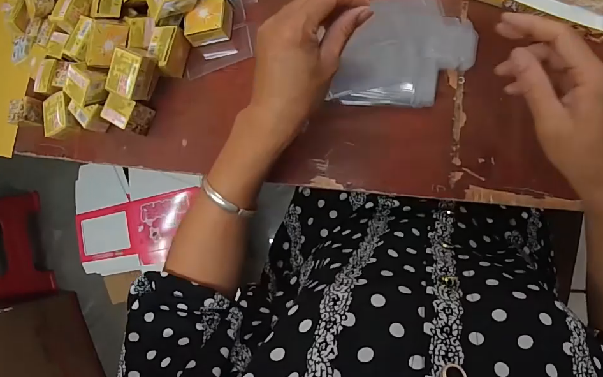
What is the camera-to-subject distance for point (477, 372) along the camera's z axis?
0.670 feet

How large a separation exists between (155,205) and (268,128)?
684 millimetres

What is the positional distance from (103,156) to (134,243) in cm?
51.7

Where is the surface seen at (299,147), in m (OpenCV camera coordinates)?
(-0.002, -0.045, 0.439)

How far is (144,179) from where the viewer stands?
0.935 meters

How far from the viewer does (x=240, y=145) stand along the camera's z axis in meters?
0.332

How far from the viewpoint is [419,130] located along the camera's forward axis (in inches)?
16.53

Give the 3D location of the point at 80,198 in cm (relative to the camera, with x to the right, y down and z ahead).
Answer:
(-62.1, 2.9, 96.6)

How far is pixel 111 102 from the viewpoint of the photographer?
1.384 ft

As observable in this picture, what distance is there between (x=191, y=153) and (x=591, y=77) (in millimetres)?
411

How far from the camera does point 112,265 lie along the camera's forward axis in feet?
3.066

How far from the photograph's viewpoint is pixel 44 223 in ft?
3.710

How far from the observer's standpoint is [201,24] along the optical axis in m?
0.426

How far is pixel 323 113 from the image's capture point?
17.02 inches

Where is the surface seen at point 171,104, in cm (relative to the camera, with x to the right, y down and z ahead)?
(-16.5, -9.9, 46.2)
